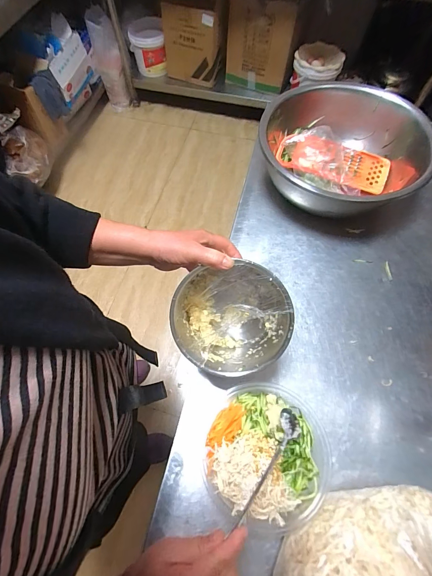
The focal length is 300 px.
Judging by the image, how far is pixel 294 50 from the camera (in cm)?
153.6

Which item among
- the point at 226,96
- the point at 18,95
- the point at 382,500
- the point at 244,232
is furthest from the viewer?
the point at 226,96

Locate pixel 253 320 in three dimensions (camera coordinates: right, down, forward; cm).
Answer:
(5.6, 4.8, 47.1)

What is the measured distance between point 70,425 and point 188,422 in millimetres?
1039

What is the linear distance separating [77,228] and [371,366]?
0.508m

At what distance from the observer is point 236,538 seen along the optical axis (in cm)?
31.4

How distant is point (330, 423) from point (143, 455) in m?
0.729

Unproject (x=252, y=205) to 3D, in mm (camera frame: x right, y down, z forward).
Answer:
(78, -184, 652)

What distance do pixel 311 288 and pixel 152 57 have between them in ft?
6.126

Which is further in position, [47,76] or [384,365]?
[47,76]

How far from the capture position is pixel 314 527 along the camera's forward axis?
1.283 ft

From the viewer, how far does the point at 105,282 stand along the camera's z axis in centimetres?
137.9

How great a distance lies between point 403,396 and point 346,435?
11.6 cm

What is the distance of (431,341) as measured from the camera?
1.798ft

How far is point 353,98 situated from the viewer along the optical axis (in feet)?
2.159

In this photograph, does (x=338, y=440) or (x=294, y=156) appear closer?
(x=338, y=440)

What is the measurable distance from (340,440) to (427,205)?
0.533 metres

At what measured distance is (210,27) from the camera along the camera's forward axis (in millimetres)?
1513

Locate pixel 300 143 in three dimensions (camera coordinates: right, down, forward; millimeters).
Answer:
(187, -326, 658)

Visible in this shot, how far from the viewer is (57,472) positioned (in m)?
0.230

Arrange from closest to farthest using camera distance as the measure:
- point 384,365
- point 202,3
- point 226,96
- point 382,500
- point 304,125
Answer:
1. point 382,500
2. point 384,365
3. point 304,125
4. point 202,3
5. point 226,96

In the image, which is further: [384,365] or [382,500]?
[384,365]

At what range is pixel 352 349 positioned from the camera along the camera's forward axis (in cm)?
53.9
